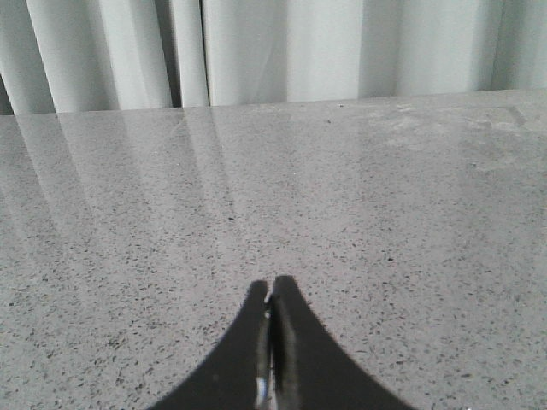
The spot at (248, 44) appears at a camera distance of 62.4 centimetres.
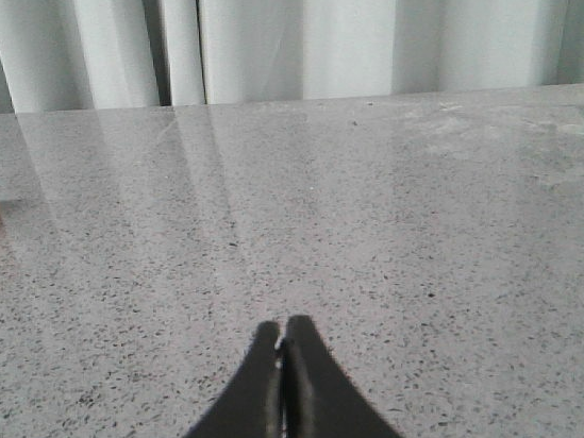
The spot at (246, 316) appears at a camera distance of 26.3 centimetres.
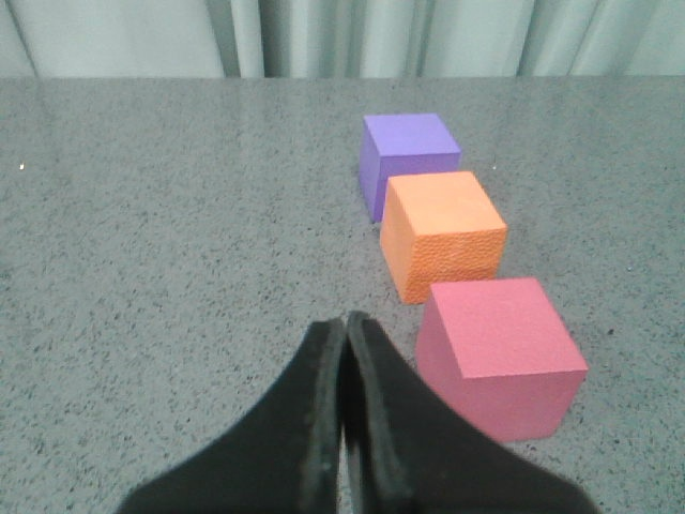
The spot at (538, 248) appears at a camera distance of 39.3 centimetres.
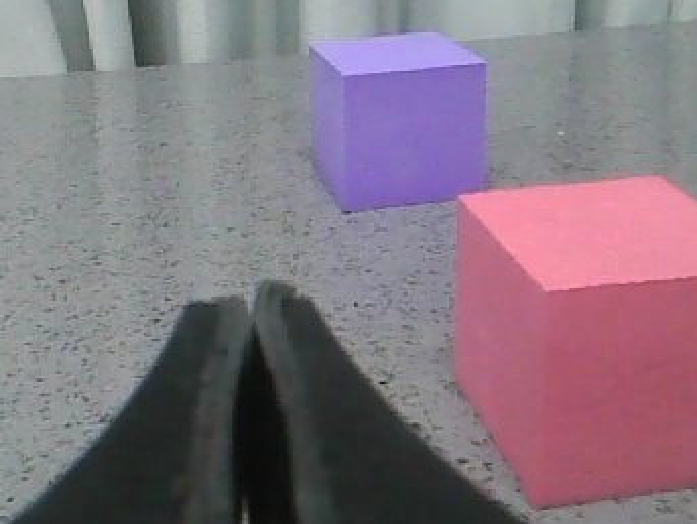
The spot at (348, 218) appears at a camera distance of 41.4 centimetres.
